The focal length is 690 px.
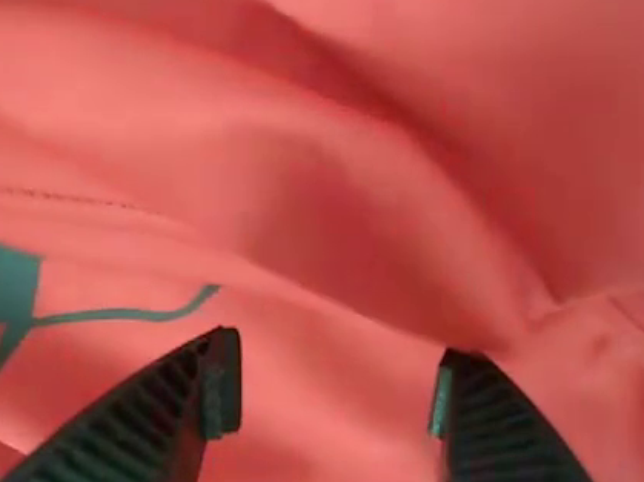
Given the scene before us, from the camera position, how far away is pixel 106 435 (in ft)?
0.322

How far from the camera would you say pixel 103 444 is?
0.317 feet

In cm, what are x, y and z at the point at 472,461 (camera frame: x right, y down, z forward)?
(2.1, 3.0, 9.7)

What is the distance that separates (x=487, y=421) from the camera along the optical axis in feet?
0.347

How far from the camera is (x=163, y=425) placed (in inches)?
4.03

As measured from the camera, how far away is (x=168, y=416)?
0.103 m

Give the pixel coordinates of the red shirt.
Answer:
[289, 83]

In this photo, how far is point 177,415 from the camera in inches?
4.14

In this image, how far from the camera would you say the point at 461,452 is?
0.099 m

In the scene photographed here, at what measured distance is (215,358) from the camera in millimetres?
119
